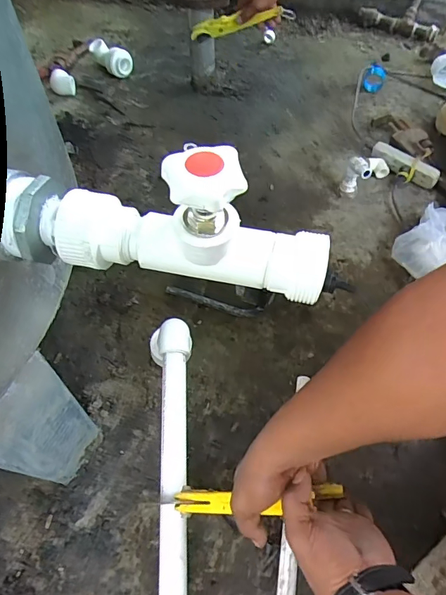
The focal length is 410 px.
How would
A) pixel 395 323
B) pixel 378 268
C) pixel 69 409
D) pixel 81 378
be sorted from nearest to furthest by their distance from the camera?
pixel 395 323 < pixel 69 409 < pixel 81 378 < pixel 378 268

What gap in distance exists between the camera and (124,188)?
32.13 inches

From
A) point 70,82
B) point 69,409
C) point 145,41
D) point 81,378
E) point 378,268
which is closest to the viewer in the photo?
point 69,409

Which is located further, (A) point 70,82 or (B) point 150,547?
(A) point 70,82

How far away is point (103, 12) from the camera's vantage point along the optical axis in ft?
3.60

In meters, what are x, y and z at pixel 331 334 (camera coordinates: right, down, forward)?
(0.175, 0.060, 0.668)

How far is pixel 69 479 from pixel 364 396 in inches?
16.45

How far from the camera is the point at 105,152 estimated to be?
86.6 centimetres

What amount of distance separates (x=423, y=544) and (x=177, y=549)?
0.31m

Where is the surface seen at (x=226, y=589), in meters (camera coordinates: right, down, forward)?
(0.004, 0.358, 0.508)

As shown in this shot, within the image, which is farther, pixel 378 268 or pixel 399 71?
pixel 399 71

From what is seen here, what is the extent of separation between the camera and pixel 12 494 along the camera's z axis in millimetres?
550

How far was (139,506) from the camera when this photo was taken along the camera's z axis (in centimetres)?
54.7

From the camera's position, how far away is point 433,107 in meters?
0.99

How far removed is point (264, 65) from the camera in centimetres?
103.0

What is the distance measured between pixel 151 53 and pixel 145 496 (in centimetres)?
100.8

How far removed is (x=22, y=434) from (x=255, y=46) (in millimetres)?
1060

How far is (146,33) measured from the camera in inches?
42.02

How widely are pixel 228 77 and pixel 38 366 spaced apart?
0.86 meters

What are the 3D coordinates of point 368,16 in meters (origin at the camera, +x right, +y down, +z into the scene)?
(0.392, -0.755, 1.114)

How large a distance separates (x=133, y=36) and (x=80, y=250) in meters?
1.01

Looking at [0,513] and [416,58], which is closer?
[0,513]

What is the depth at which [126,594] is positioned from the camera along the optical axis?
0.50m
